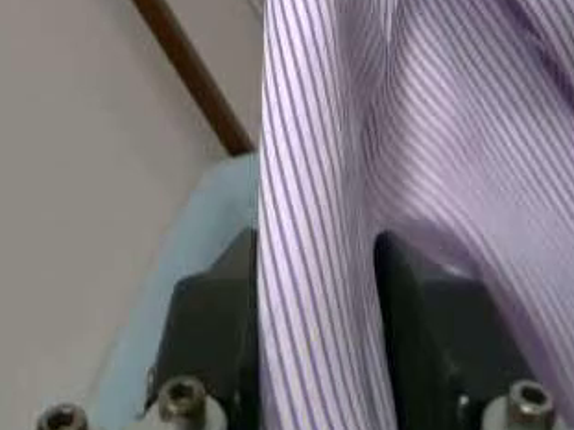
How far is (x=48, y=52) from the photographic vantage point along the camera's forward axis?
0.904 metres

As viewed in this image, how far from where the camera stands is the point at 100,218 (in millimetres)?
871

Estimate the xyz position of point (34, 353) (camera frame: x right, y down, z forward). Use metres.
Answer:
(-0.306, 0.126, 0.706)

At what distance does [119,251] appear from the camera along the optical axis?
0.880 metres

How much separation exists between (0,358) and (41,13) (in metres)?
0.432

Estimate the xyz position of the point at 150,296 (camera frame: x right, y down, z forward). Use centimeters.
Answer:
(-20.0, 9.0, 86.3)

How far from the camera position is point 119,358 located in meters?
0.782

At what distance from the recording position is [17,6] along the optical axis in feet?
2.911

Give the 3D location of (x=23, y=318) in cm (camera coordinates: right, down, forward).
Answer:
(-32.2, 9.5, 71.3)

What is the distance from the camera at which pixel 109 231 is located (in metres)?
0.879

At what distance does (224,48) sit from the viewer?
1.362 m

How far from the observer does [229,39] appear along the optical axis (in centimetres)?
137.8

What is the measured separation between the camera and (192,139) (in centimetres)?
112.7
